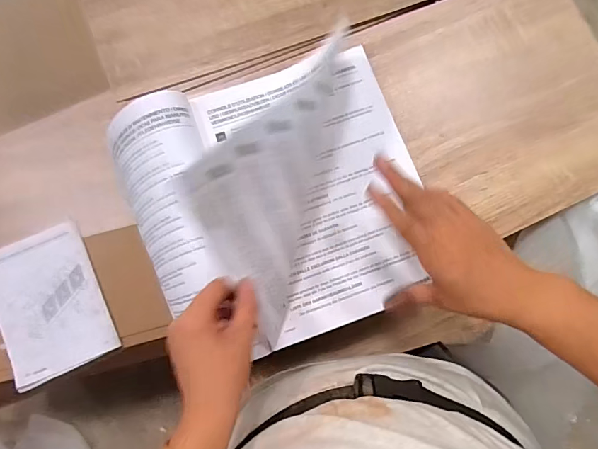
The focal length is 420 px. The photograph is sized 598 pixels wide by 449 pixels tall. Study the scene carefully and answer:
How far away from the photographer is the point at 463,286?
1.061 feet

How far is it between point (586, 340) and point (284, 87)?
0.363m

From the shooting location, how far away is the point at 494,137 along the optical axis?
18.29 inches

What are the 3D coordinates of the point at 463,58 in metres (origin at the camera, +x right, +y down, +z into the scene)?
(0.188, -0.189, 0.481)

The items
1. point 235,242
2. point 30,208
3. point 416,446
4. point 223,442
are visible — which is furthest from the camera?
point 30,208

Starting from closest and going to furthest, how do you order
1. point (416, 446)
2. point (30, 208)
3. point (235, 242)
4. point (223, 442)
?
point (416, 446) → point (223, 442) → point (235, 242) → point (30, 208)

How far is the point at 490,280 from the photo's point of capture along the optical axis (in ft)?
1.040

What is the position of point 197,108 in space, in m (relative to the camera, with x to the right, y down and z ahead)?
(-0.111, -0.127, 0.462)

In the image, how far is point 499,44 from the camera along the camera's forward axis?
1.599ft

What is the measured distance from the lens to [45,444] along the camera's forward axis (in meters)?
1.137

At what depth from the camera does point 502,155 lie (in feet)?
1.510

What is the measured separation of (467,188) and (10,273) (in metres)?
0.867

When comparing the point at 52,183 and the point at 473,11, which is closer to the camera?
the point at 473,11

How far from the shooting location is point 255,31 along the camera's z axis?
0.488 m

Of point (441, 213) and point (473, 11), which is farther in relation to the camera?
point (473, 11)

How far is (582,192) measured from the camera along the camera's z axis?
1.483 feet

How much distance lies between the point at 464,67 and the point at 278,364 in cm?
39.6

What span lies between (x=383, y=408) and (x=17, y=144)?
1118 mm

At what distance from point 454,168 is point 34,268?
2.679 feet

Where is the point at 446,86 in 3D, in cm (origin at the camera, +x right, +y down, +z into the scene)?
(16.5, -15.5, 47.2)

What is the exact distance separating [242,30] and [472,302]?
382 mm

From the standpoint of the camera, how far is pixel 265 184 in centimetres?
34.8

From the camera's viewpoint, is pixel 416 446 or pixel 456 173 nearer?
pixel 416 446
